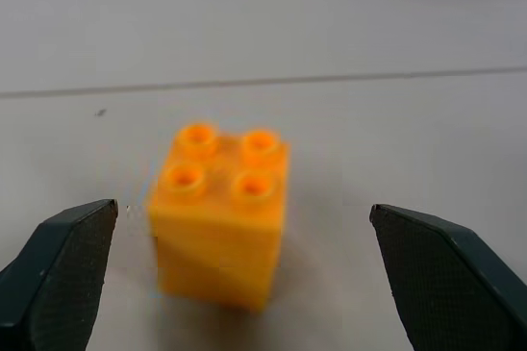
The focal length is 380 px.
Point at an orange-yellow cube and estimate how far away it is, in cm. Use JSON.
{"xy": [219, 214], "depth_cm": 9.1}
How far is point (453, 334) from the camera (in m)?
0.068
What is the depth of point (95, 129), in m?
0.164
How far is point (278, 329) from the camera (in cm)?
10.5
